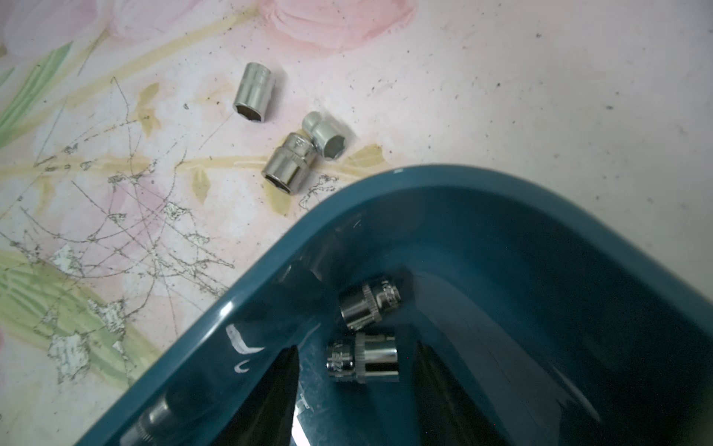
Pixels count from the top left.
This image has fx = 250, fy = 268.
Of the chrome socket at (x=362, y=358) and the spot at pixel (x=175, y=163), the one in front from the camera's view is the chrome socket at (x=362, y=358).
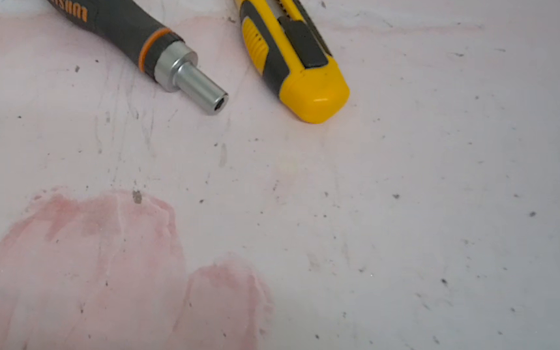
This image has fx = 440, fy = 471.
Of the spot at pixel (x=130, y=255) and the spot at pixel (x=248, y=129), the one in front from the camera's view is the spot at pixel (x=130, y=255).
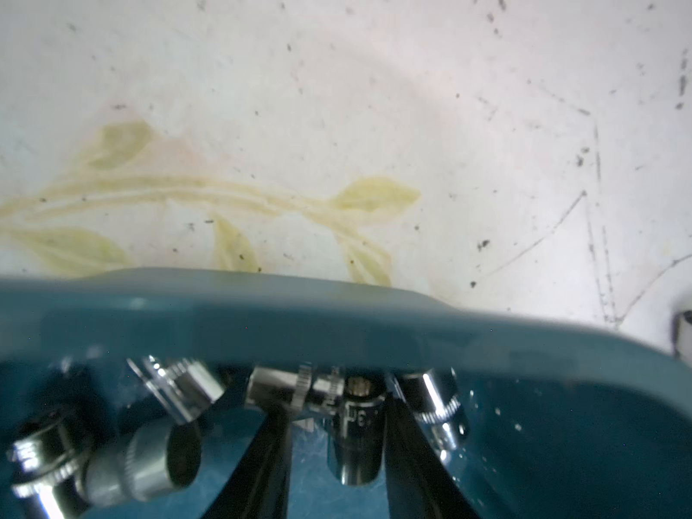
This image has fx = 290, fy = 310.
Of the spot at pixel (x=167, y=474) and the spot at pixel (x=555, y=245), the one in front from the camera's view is the spot at pixel (x=167, y=474).
